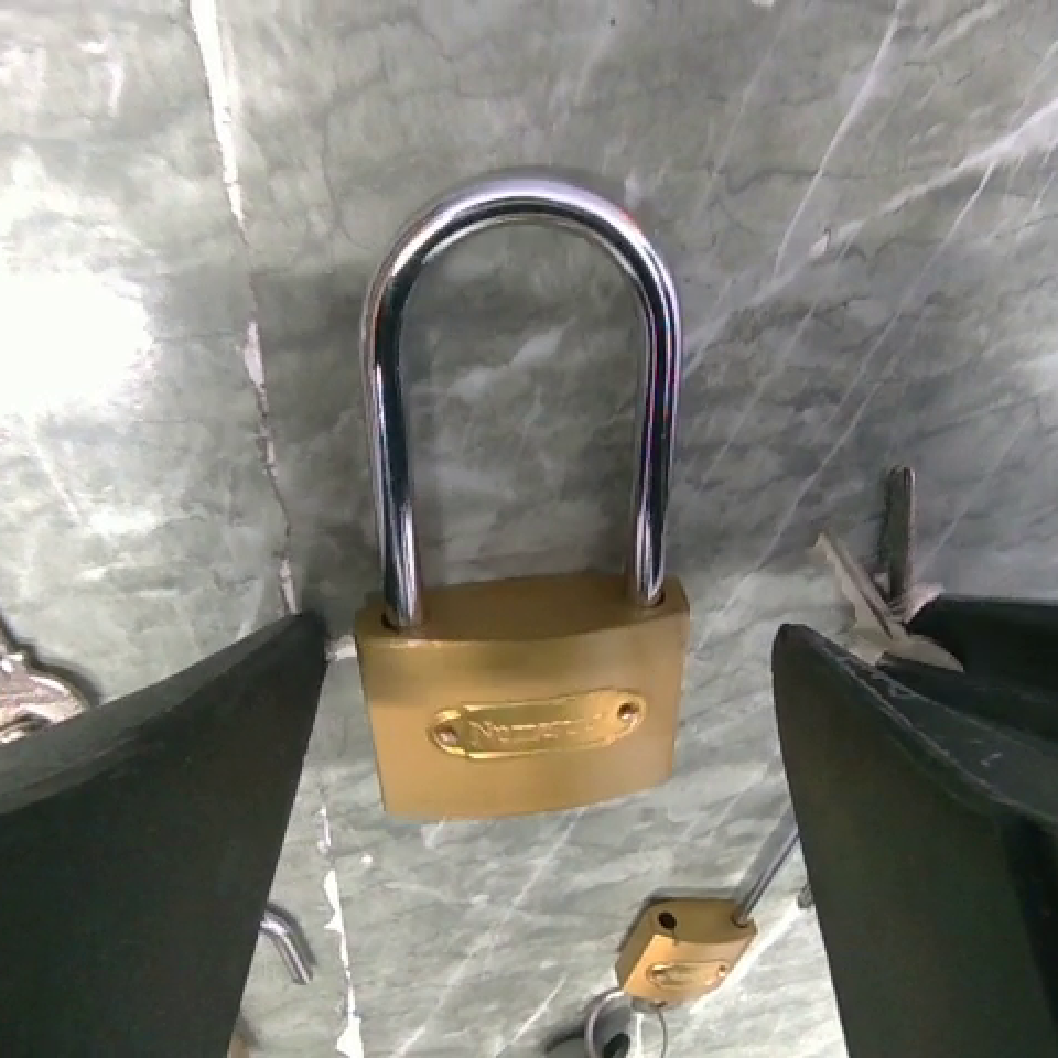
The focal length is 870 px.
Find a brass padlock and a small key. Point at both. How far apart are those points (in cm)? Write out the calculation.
Brass padlock: at (527, 693), depth ≈ 14.8 cm
Small key: at (14, 693), depth ≈ 14.7 cm
Difference across the image ≈ 8.8 cm
Depth difference = 14.8 - 14.7 = 0.1 cm
Distance = sqrt(difference across the image^2 + depth difference^2) = sqrt(8.8^2 + 0.1^2) = 8.8 cm
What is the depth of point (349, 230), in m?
0.117
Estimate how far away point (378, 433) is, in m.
0.131
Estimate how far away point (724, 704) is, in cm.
18.3
